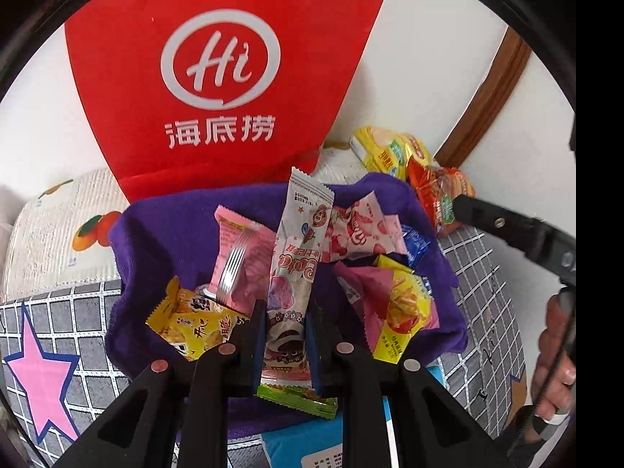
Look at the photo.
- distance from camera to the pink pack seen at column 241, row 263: 5.8 in
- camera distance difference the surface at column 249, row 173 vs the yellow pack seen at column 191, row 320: 4.0 in
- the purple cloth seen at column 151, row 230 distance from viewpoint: 7.2 in
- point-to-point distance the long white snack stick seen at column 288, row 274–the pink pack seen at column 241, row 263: 1.9 in
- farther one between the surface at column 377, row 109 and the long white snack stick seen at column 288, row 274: The surface at column 377, row 109
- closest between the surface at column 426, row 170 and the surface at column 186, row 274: The surface at column 186, row 274
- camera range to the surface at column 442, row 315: 7.8 in
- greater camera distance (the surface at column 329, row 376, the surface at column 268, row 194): The surface at column 268, row 194
